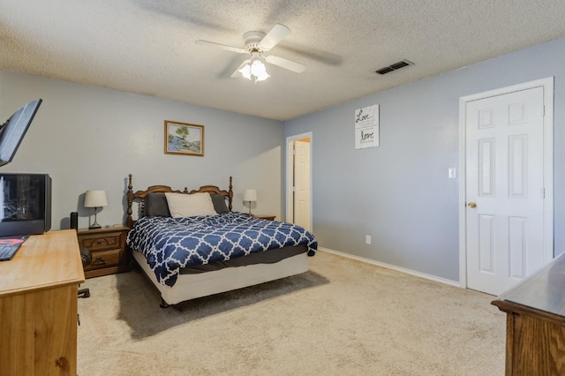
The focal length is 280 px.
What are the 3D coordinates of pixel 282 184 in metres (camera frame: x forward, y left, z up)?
(5.50, -0.01, 0.06)

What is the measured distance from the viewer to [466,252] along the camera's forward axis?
3.00 m

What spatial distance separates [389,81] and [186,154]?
10.2ft

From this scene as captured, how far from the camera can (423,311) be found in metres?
2.43

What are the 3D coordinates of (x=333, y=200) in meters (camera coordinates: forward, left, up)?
(4.54, -0.84, -0.21)

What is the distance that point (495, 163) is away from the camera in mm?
2787

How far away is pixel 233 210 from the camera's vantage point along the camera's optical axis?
484 cm

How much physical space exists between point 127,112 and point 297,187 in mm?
3169

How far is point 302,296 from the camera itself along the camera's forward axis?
109 inches

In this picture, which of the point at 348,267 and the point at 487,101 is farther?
the point at 348,267

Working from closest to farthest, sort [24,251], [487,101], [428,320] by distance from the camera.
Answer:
[24,251] → [428,320] → [487,101]

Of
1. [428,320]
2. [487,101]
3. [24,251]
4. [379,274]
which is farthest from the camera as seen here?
[379,274]

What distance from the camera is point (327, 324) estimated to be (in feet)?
7.24

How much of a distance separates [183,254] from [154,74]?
2.23m

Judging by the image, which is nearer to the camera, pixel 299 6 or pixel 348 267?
pixel 299 6

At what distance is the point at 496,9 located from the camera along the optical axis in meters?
2.02

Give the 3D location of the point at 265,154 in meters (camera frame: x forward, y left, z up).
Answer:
(5.26, 0.33, 0.65)

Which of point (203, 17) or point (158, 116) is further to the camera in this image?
point (158, 116)

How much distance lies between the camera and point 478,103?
9.51ft

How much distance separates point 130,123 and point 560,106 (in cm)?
484

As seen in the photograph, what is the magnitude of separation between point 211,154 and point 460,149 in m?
3.54

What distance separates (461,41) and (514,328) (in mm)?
2666

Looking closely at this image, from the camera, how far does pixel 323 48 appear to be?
8.63ft
